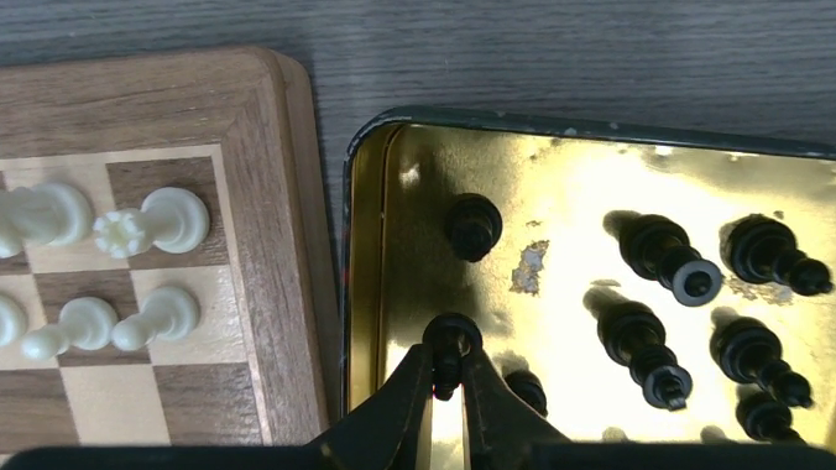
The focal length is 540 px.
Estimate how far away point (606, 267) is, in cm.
16.8
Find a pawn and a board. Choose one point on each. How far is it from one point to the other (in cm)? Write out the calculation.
Pawn: at (166, 322), depth ≈ 14.7 cm
Board: at (121, 128), depth ≈ 14.3 cm
Gap across the image ≈ 5.3 cm
Depth gap = 14.7 - 14.3 = 0.4 cm
Distance = √(gap across the image² + depth gap²) = √(5.3² + 0.4²) = 5.3 cm
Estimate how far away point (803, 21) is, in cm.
14.8
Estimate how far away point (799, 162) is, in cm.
15.4
